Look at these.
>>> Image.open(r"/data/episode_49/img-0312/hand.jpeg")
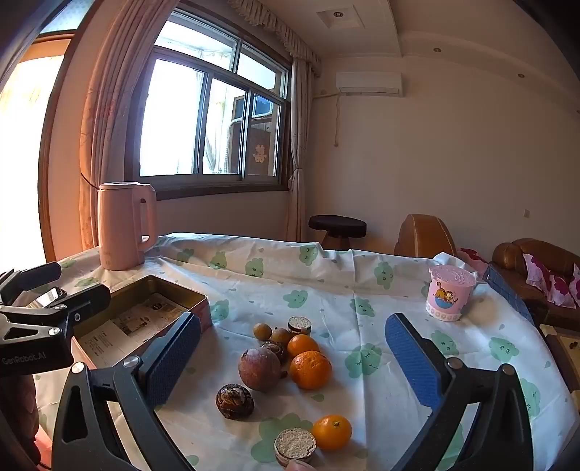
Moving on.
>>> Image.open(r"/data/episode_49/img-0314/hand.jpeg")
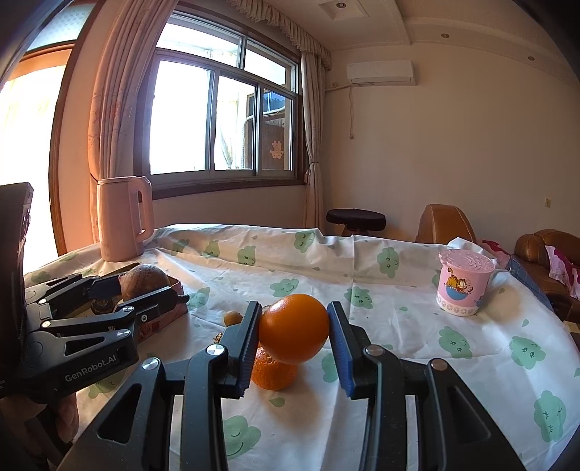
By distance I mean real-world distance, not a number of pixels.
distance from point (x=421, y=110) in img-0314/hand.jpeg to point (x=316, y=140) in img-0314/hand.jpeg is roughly 1.26m
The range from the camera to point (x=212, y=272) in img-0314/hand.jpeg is 0.41m.
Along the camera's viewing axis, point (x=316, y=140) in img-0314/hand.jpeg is 2.22m out.
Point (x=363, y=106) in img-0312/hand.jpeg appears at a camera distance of 2.12m.
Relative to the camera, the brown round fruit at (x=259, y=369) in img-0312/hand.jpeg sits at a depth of 0.19m.
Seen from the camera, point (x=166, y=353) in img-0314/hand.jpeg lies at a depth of 0.20m.
